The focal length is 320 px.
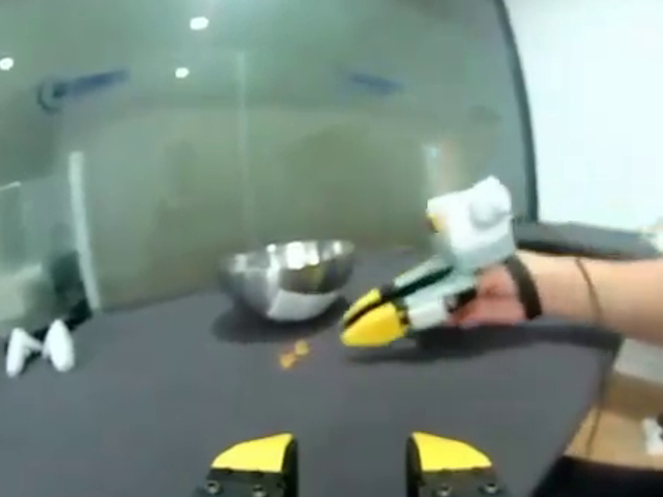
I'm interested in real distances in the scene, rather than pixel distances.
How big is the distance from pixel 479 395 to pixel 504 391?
0.024 meters

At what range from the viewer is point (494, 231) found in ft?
0.863

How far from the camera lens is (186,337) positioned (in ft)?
1.347

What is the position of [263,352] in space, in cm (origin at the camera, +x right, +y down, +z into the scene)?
(-7.9, 11.6, 34.4)

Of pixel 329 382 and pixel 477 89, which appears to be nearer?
pixel 329 382

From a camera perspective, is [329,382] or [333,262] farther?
[333,262]

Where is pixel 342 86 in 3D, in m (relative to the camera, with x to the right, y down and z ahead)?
(0.026, -0.477, 0.848)

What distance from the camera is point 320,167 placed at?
84.6 cm

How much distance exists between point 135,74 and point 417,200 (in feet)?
3.016

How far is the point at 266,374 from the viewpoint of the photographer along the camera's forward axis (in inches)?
11.51

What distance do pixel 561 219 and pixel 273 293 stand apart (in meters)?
1.513

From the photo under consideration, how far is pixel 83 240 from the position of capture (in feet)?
1.878

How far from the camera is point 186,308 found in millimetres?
550

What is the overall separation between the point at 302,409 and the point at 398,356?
0.118 m

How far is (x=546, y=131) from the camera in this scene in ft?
4.042

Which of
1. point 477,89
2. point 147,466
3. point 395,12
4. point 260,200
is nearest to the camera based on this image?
point 147,466

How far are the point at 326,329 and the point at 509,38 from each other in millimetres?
1765

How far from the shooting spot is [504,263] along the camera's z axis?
272 mm

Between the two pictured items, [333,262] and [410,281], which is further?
[333,262]

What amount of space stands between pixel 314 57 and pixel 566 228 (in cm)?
114.4

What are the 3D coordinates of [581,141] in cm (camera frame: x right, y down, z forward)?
(114.3, -54.5, 108.7)

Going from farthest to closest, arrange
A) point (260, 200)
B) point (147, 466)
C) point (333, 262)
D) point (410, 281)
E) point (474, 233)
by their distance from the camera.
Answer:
point (260, 200) > point (333, 262) > point (410, 281) > point (474, 233) > point (147, 466)

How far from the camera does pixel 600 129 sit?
981mm
